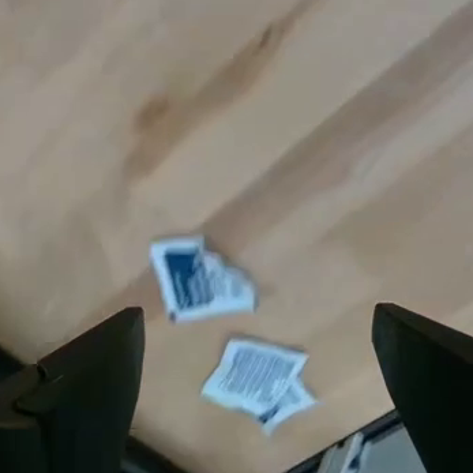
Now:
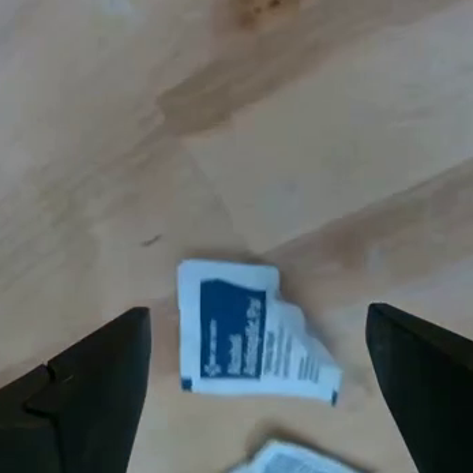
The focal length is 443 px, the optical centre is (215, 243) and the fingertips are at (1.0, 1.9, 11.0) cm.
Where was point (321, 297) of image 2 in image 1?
[230, 246]
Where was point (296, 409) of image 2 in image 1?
[238, 318]
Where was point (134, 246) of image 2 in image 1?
[123, 242]
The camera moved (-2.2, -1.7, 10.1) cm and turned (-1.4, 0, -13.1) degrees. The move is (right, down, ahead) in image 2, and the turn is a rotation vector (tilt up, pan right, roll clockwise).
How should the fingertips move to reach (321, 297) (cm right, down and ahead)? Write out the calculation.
Same point in image 1: (230, 246)
Lens distortion: small
With the camera's turn undone = (230, 246) rotated by (1.4, 0, 13.1) degrees = (230, 239)
Shift in x = 230 − 321 = -91 px
Pixels from centre = 230 − 215 = 15 px
Depth = (focal length × move right − pixels from centre × move ahead) / shift = (443 × (-2.2) − 15 × 10.1) / (-91) = (-974.6 − 151.5) / (-91) = -1126.1 / (-91) = 12.4 cm
Right of the camera = (x − centre x) × depth / focal length = (321 − 215) × 12.4 / 443 = 3.0 cm
Down from the camera = (y − centre y) × depth / focal length = (297 − 243) × 12.4 / 443 = 1.5 cm
Offset = (right, down, depth) − fingertips = (3.0, 1.5, 12.4) − (1.0, 1.9, 11.0) = (2.0, -0.4, 1.4) cm
Is that point where the fingertips would close? maybe
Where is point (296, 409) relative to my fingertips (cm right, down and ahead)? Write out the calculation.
Same point in image 1: (238, 318)
Lens distortion: small
With the camera's turn undone = (238, 318) rotated by (1.4, 0, 13.1) degrees = (222, 310)
Shift in y = 310 − 409 = -99 px
Pixels from centre = 310 − 243 = 67 px
Depth = (focal length × move down − pixels from centre × move ahead) / shift = (443 × (-1.7) − 67 × 10.1) / (-99) = (-753.1 − 676.7) / (-99) = -1429.8 / (-99) = 14.4 cm
Right of the camera = (x − centre x) × depth / focal length = (296 − 215) × 14.4 / 443 = 2.6 cm
Down from the camera = (y − centre y) × depth / focal length = (409 − 243) × 14.4 / 443 = 5.4 cm
Offset = (right, down, depth) − fingertips = (2.6, 5.4, 14.4) − (1.0, 1.9, 11.0) = (1.6, 3.5, 3.4) cm
Is that point where the fingertips would close? no
